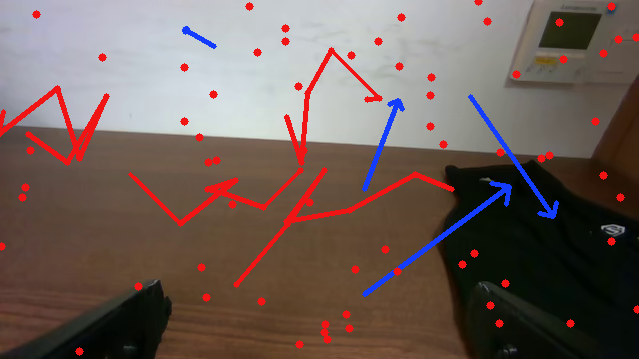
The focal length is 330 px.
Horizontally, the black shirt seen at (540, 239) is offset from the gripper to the right.
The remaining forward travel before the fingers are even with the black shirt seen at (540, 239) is 25.1 centimetres.
